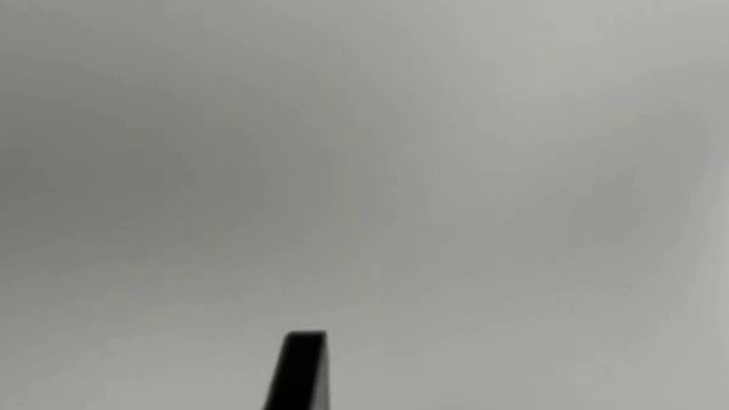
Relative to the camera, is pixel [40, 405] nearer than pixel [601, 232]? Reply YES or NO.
YES
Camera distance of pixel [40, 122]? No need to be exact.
~32cm
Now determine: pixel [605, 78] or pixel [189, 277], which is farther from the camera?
Pixel [605, 78]
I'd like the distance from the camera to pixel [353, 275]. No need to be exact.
~33cm
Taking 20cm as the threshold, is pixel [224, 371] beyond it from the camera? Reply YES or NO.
YES
